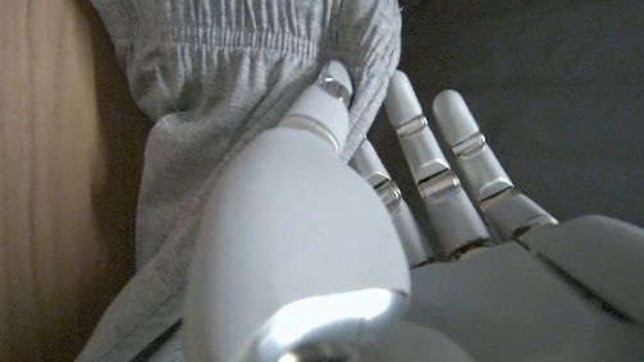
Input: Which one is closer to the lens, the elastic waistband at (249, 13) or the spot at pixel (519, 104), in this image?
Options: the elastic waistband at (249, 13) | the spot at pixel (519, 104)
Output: the elastic waistband at (249, 13)
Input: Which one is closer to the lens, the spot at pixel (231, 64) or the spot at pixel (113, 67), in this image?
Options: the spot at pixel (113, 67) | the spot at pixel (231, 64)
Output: the spot at pixel (231, 64)
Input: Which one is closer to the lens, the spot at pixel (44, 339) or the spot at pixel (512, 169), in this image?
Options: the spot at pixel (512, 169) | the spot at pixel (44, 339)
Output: the spot at pixel (44, 339)
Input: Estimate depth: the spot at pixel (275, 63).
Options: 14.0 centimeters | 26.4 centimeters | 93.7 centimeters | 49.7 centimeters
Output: 14.0 centimeters
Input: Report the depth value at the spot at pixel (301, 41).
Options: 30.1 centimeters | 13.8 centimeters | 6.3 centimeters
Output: 13.8 centimeters
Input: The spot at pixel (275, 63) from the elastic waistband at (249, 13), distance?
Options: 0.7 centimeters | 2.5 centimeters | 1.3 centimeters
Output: 2.5 centimeters
